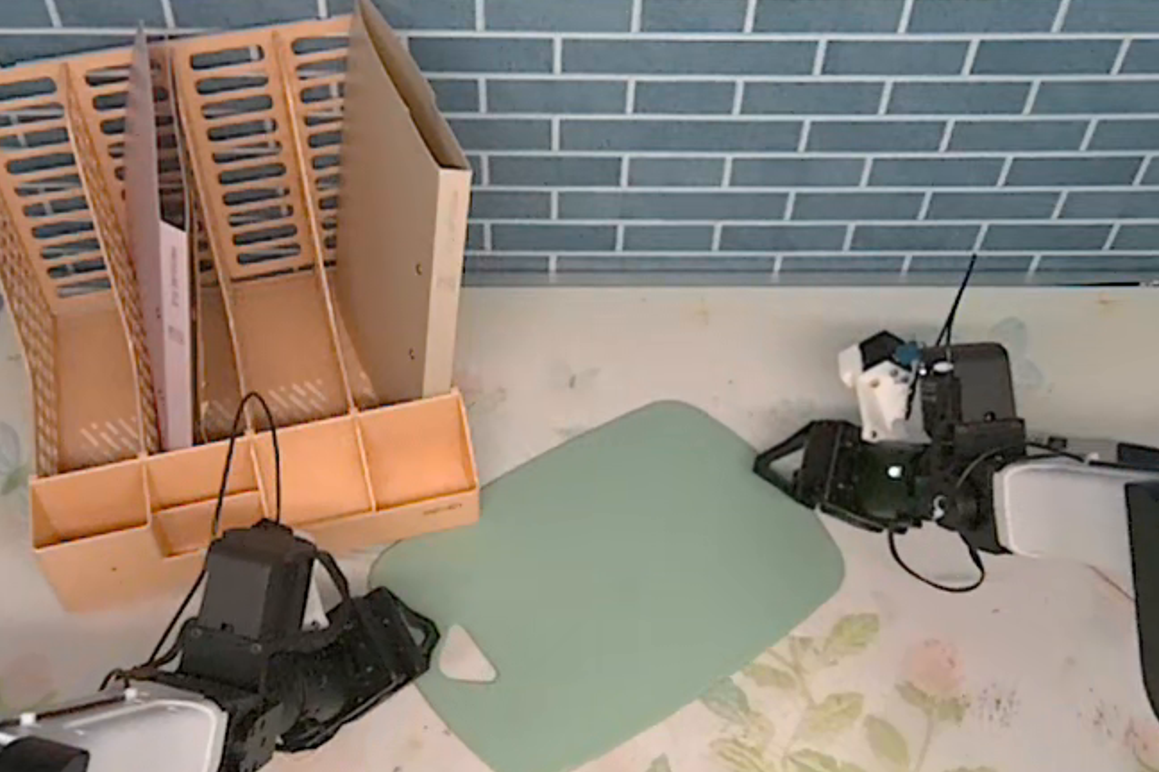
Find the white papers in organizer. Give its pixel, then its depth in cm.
(161, 270), 87.2 cm
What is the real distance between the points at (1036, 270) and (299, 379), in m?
0.711
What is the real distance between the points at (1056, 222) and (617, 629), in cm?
58.4
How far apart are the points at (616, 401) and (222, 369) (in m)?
0.333
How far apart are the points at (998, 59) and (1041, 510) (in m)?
0.464
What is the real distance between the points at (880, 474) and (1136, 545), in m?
0.335
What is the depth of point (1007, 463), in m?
0.809
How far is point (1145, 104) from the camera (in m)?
1.125
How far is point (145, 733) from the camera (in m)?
0.609
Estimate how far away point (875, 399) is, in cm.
100.7
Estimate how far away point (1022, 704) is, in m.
0.964
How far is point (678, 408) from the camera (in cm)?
114.3
